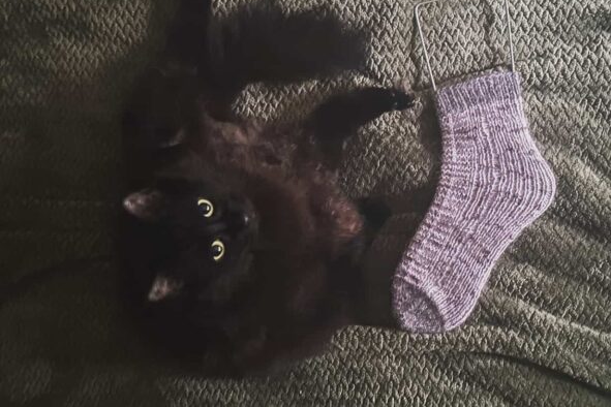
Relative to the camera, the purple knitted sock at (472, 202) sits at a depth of 105.1 cm.
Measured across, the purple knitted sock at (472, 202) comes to 9.5 cm.
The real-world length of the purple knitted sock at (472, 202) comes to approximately 26.2 cm.
